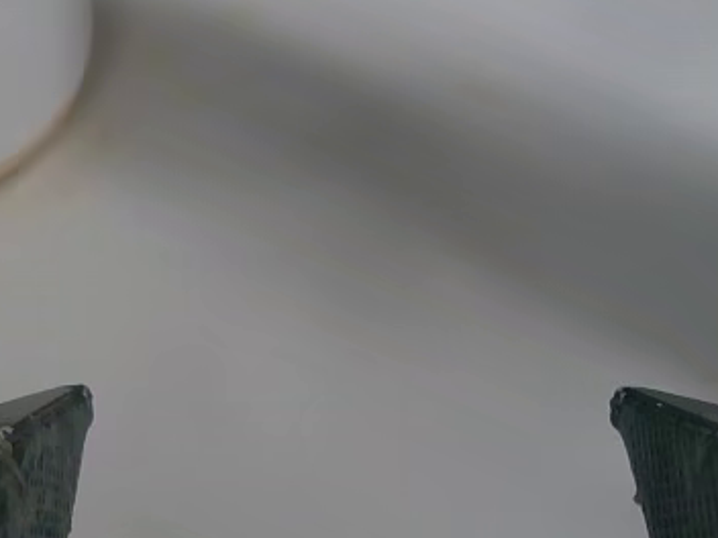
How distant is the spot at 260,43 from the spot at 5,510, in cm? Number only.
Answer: 21
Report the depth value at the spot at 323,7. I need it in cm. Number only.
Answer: 27
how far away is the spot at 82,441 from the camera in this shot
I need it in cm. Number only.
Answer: 9
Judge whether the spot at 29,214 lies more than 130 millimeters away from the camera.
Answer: Yes
